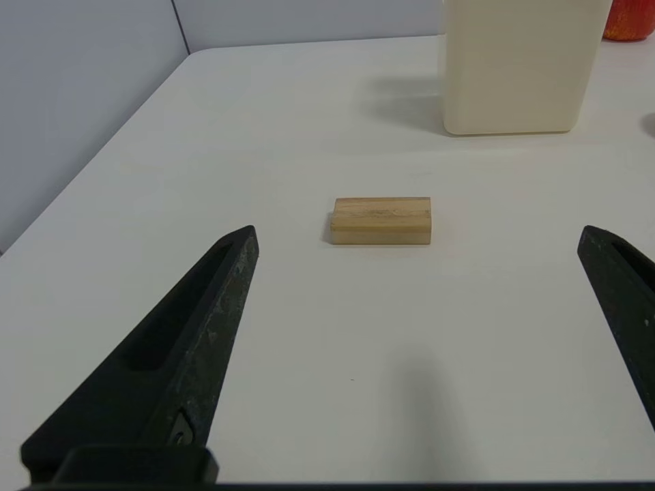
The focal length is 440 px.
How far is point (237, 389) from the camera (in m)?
0.209
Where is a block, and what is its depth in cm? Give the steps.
Location: (380, 221)
Edge pixels: (328, 221), (431, 221)
Size in the image = 431 − 328 = 103 px
True size ≈ 6.4 cm
Distance = focal length × true size / size in the image = 440 × 6.4 / 103 = 27.3 cm
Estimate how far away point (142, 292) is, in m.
0.260
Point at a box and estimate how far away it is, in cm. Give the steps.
Location: (518, 69)
Edge pixels: (441, 67), (591, 67)
Size in the image = 591 − 441 = 150 px
True size ≈ 11.1 cm
Distance = focal length × true size / size in the image = 440 × 11.1 / 150 = 32.6 cm
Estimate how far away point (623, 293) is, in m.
0.101
